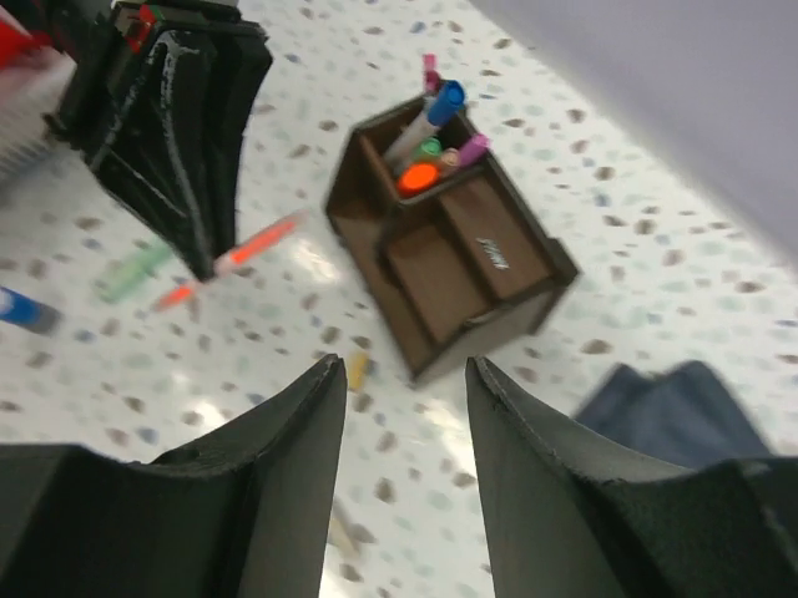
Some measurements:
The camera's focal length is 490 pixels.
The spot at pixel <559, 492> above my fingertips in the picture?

No.

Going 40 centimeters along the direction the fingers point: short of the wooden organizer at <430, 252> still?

No.

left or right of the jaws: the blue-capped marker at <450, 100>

Right.

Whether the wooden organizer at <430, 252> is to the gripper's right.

Yes.

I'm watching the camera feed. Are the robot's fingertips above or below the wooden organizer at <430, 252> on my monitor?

Below.

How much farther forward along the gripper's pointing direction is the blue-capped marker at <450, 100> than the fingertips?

201 millimeters.

